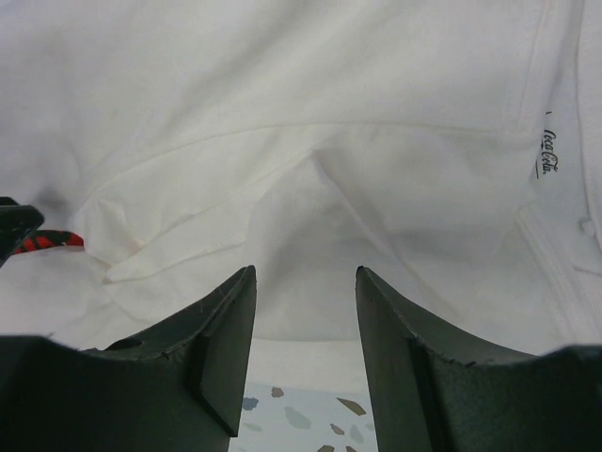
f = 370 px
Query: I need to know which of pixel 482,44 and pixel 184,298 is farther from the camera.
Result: pixel 184,298
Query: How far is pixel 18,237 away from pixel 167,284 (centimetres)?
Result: about 9.1 centimeters
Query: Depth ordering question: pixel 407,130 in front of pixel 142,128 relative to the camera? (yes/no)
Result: yes
